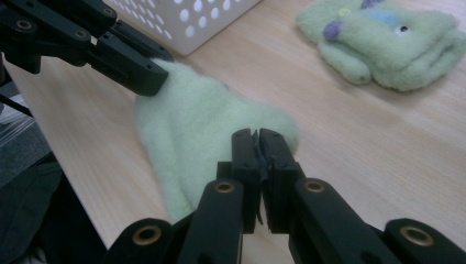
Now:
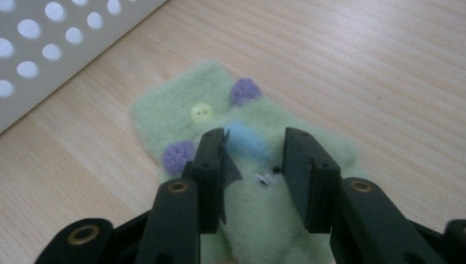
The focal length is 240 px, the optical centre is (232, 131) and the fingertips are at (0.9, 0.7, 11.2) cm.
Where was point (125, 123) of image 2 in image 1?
[287, 29]
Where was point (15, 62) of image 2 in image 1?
out of view
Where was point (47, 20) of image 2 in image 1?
out of view
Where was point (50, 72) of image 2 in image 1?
[235, 7]
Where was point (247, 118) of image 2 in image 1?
[377, 10]
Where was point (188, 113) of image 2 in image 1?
[336, 13]
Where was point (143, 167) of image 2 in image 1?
[303, 48]
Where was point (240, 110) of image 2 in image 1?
[371, 8]
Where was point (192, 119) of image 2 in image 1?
[339, 15]
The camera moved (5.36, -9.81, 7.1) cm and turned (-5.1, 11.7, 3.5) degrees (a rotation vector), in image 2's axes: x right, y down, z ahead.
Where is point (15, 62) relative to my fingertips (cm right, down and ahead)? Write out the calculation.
In image 1: out of view, so can't triangulate
Estimated depth ≈ 11.9 cm
Right of the camera ≈ -10.9 cm
Down from the camera ≈ -3.5 cm
From the fingertips = (right, down, depth) - fingertips = (-10.9, -3.5, 11.9) - (0.9, 0.7, 11.2) = (-11.8, -4.2, 0.7) cm
If I closed now, would that point be between the fingertips? no
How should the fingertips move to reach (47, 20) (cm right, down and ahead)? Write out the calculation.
In image 1: out of view, so can't triangulate
Estimated depth ≈ 12.0 cm
Right of the camera = (x - centre x) · depth / focal length = (47 - 232) · 12.0 / 240 = -9.2 cm
Down from the camera = (y - centre y) · depth / focal length = (20 - 131) · 12.0 / 240 = -5.5 cm
From the fingertips = (right, down, depth) - fingertips = (-9.2, -5.5, 12.0) - (0.9, 0.7, 11.2) = (-10.1, -6.2, 0.8) cm
If I closed now, would that point be between the fingertips? no
